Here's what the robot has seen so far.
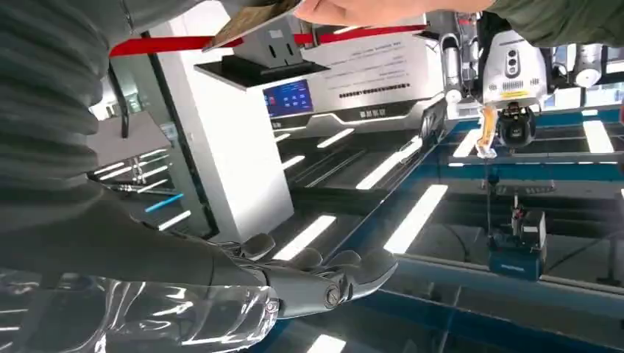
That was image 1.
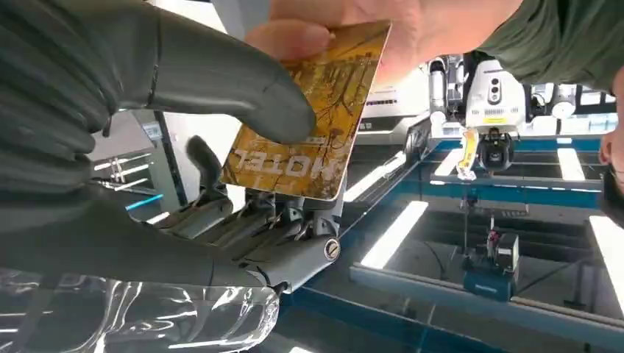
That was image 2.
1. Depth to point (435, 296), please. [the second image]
2.14 m.
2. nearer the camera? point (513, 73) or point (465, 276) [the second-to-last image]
Point (513, 73).
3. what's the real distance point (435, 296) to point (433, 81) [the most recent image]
1.40 m.
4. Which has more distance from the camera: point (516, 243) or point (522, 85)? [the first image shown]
Point (516, 243).
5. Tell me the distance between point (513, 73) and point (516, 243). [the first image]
0.96 m.
